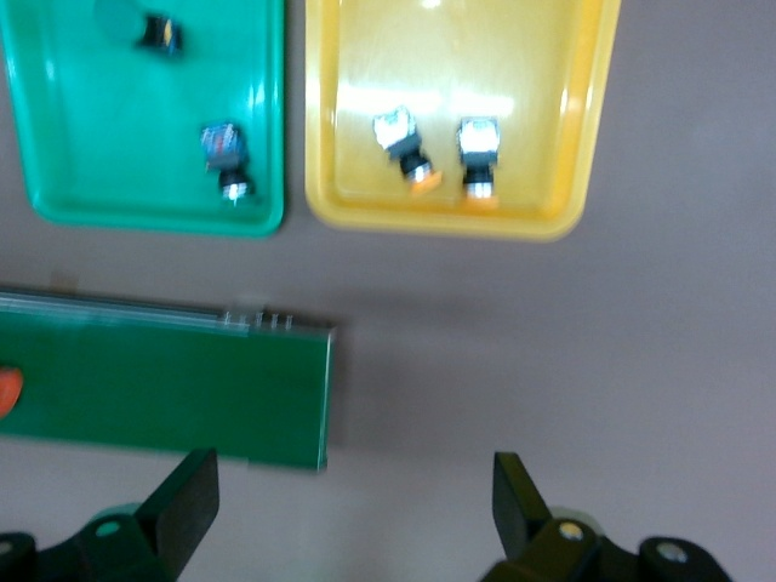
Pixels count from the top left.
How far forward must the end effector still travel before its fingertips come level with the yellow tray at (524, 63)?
11.6 inches.

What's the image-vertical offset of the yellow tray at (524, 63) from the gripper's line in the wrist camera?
Up: 9.4 inches.

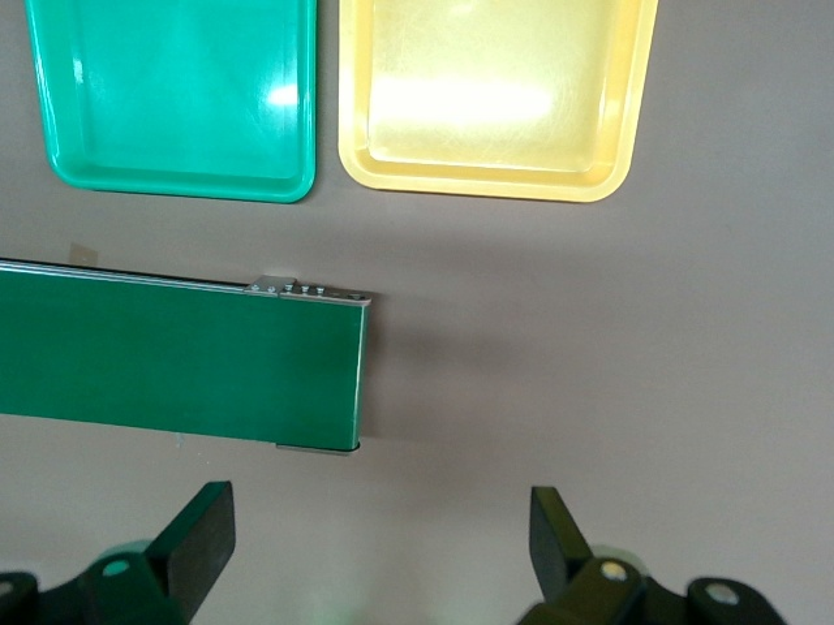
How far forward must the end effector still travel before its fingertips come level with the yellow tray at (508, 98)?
12.8 inches.

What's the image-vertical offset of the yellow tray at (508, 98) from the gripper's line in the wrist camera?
Up: 8.8 inches.

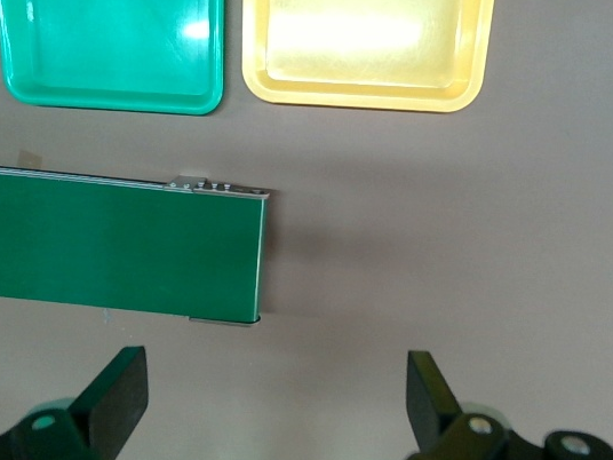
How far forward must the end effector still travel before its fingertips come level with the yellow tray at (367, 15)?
14.1 inches.

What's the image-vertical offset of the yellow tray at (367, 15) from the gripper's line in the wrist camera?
Up: 8.9 inches.

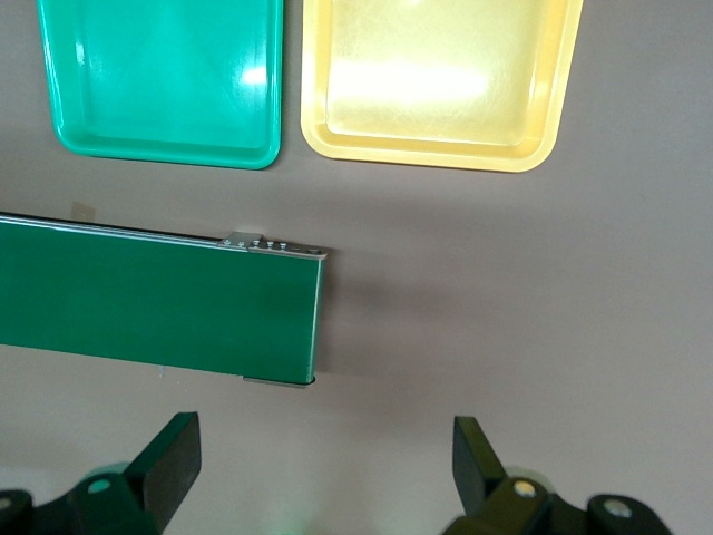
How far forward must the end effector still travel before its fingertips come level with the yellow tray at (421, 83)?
12.5 inches.

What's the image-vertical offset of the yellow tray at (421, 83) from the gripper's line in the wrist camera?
Up: 8.7 inches.

